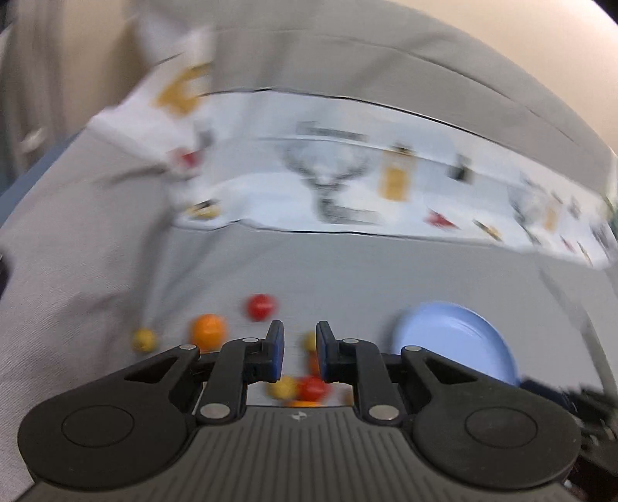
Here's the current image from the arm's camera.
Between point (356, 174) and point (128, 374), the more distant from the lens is point (356, 174).
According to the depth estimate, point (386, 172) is 58.2 centimeters from the camera.
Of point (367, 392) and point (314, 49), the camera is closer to point (367, 392).
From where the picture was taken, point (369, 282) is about 42.1 centimeters away.
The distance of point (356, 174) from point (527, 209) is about 55.7 centimeters.
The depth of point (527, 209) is 65.0 centimeters.
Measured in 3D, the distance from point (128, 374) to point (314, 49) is 55.5 centimeters.
